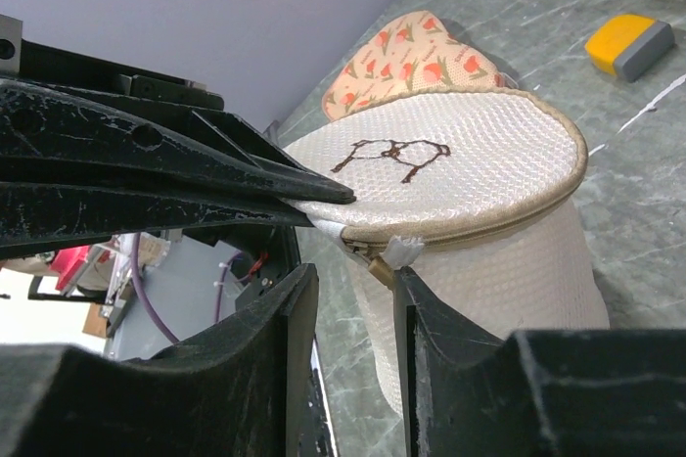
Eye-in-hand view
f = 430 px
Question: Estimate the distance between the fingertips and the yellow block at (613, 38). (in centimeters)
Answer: About 31.5 centimeters.

